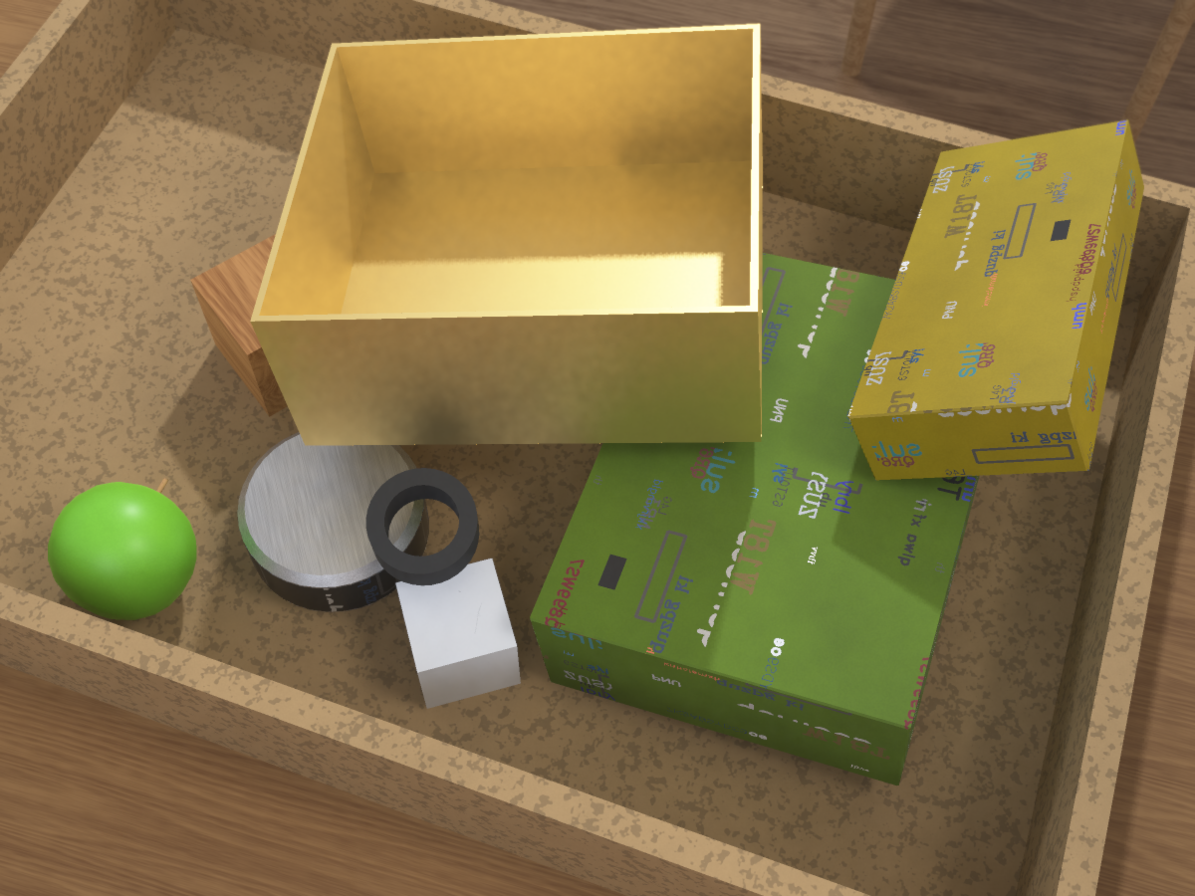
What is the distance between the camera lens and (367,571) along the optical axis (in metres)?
0.637

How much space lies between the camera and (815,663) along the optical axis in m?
0.568

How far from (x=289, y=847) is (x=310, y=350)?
0.212 m

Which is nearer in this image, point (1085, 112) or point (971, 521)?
point (971, 521)

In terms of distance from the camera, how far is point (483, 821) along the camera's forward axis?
0.583 m

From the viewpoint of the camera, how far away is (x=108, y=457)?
704mm

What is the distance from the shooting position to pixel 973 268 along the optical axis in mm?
624

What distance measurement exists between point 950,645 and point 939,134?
0.840 ft

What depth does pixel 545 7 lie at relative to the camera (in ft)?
6.803

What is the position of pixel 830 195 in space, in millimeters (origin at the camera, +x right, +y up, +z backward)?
(126, 137, -778)

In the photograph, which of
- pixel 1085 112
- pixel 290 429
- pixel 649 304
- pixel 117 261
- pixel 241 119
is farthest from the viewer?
pixel 1085 112

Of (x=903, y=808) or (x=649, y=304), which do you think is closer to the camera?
(x=903, y=808)

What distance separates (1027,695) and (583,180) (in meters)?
0.324

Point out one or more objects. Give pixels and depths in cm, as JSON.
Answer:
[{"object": "bin", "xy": [525, 226], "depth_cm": 69.9}, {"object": "can", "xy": [325, 522], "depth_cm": 64.7}]

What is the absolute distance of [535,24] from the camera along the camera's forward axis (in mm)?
757

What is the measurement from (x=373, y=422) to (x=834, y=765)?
0.245 metres

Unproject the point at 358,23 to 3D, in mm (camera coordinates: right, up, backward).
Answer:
(-132, 236, -795)

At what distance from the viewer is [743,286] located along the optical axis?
0.659 m
